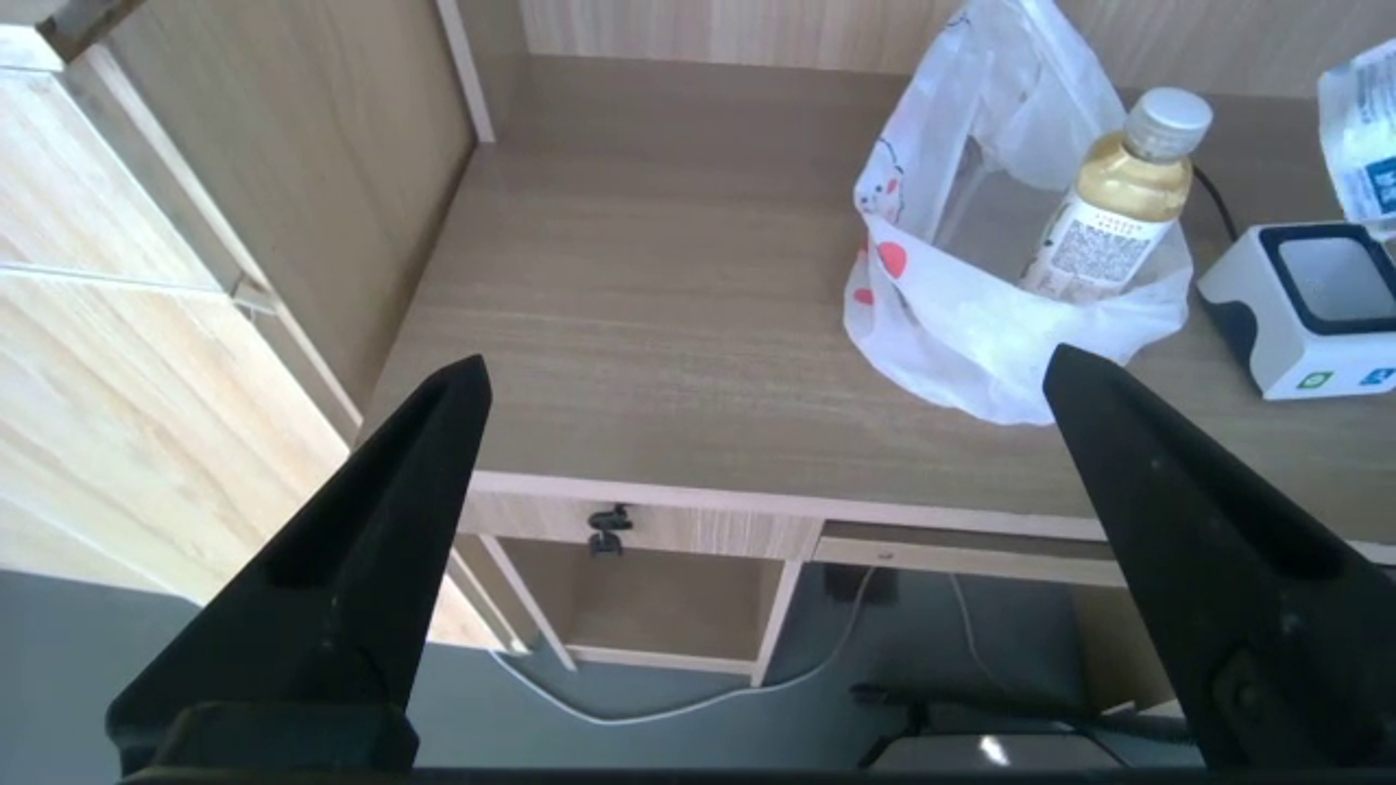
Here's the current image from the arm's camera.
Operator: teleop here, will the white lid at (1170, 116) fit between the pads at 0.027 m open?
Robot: no
